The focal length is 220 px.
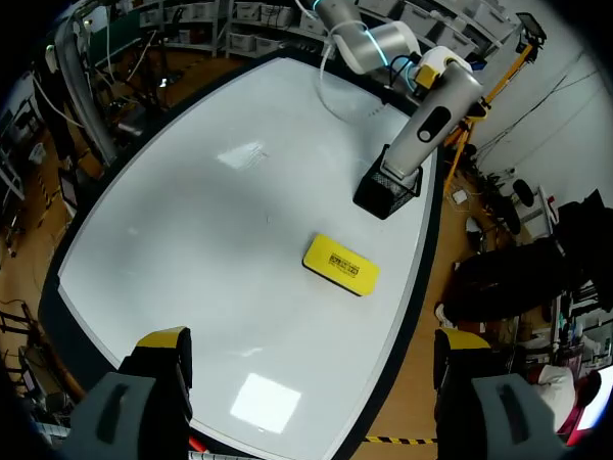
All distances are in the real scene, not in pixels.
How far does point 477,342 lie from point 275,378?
10.39 inches

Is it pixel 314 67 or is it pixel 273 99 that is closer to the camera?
pixel 273 99

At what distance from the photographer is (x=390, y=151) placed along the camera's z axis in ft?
0.889

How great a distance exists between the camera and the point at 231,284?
27.8cm

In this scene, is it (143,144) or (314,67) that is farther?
(314,67)

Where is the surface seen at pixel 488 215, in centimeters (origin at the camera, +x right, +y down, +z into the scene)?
(197.7, -18.8, 172.1)

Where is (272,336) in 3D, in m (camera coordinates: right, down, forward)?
(-0.047, 0.143, 0.263)

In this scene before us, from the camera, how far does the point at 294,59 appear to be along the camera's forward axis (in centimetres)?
56.0

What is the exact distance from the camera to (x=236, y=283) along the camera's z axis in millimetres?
281

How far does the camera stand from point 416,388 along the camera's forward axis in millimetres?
959

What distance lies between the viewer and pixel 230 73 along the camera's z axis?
0.471m

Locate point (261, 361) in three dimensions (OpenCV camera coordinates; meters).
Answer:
(-0.063, 0.175, 0.247)

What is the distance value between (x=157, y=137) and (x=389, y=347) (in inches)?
23.14

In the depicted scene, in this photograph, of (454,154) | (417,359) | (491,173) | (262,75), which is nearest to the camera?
(262,75)

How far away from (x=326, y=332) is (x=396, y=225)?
0.231 m

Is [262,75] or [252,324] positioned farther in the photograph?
[262,75]

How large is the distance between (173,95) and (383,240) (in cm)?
212.4

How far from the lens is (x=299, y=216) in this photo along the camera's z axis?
0.340 m

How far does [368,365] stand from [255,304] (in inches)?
7.61

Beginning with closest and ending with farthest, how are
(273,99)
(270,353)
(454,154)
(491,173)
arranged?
1. (270,353)
2. (273,99)
3. (454,154)
4. (491,173)

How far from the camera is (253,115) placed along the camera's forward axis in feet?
1.345

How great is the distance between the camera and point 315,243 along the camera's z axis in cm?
30.4

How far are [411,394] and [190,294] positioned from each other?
1.416m
